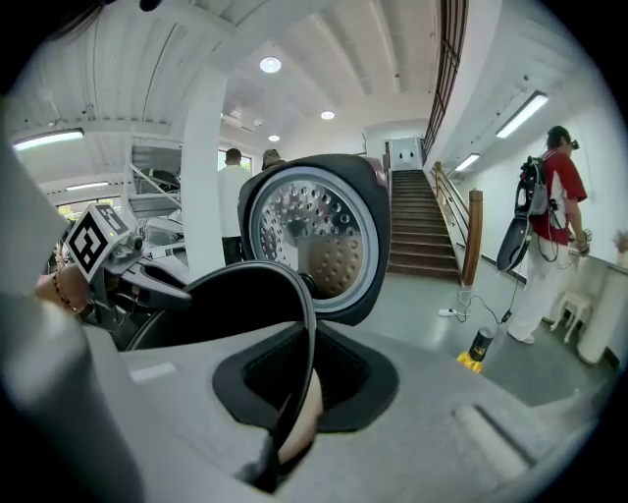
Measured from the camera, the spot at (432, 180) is 3.1 m away.
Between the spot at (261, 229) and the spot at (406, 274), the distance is 2.4 m.
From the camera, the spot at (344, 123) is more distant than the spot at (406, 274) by 2.5 m.
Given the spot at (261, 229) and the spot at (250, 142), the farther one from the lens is the spot at (250, 142).
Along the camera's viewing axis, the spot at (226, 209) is 1.1 m out.
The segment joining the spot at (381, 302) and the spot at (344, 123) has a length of 6.0 m.
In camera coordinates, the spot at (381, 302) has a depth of 1.5 m.
